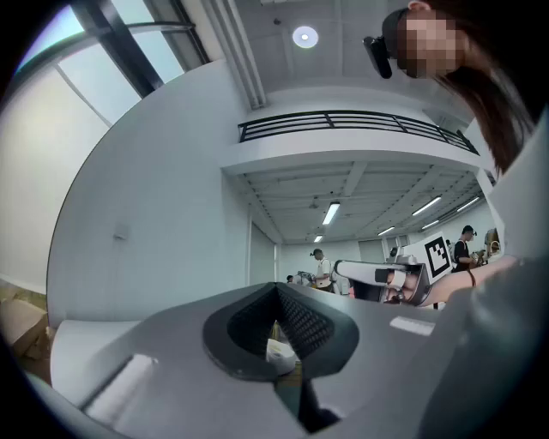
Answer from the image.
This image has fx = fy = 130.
**From this vantage point, how far off is the point at column 278, row 119, in feet?**
7.2 feet

**how far away is the point at column 246, row 241 from the camera in this shot
Give it in feet.**
7.8 feet

**The point at column 271, row 261 further away than the point at column 346, row 108? Yes or no?**
yes

**Can you estimate how far the point at column 346, row 108 is from the point at column 169, row 259, in feet?**
13.6 feet

**What depth does the camera see the point at column 307, row 166 at, in feet?**
6.7 feet

**please estimate depth for the point at column 210, row 273
Give it in feet.**
4.3 feet

**Report the depth value at the point at column 169, row 259. Give it in feet.**
2.7 feet

